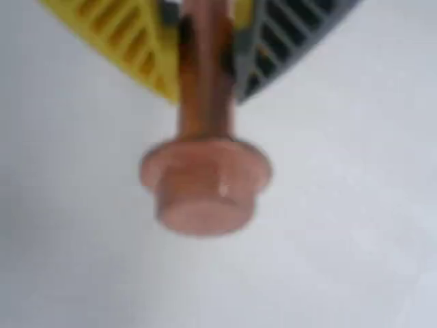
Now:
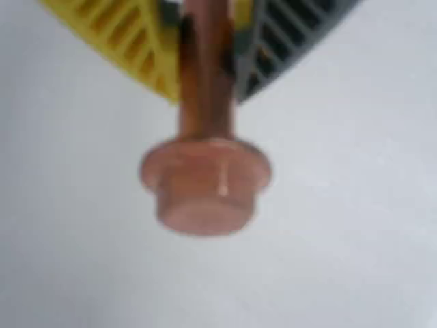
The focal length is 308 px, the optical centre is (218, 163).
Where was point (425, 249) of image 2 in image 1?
[430, 309]
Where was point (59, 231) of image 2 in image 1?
[36, 250]
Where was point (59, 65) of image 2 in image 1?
[49, 60]
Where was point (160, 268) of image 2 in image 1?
[146, 302]
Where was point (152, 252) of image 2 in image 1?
[139, 284]
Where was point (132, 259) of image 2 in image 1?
[116, 289]
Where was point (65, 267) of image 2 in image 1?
[40, 289]
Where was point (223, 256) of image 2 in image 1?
[217, 296]
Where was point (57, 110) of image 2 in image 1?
[43, 113]
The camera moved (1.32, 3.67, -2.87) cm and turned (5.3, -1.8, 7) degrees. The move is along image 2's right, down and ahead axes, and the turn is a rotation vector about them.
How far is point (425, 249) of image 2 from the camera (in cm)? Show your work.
Match in image 1: (430, 309)
Lens distortion: small
Corrected for the turn = (430, 309) rotated by (-5.3, 1.8, -7) degrees = (474, 319)
Shift in y = 319 - 249 = 70 px
Pixels from centre = 319 - 163 = 156 px
Depth = (focal length * move down - pixels from centre * move ahead) / shift = (308 * 3.67 - 156 * (-2.87)) / 70 = (1130.36 - (-447.72)) / 70 = 1578.08 / 70 = 22.5 cm
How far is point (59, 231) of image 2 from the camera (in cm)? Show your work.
Match in image 1: (36, 250)
Lens distortion: small
Corrected for the turn = (36, 250) rotated by (-5.3, 1.8, -7) degrees = (57, 301)
Shift in y = 301 - 231 = 70 px
Pixels from centre = 301 - 163 = 138 px
Depth = (focal length * move down - pixels from centre * move ahead) / shift = (308 * 3.67 - 138 * (-2.87)) / 70 = (1130.36 - (-396.06)) / 70 = 1526.42 / 70 = 21.8 cm
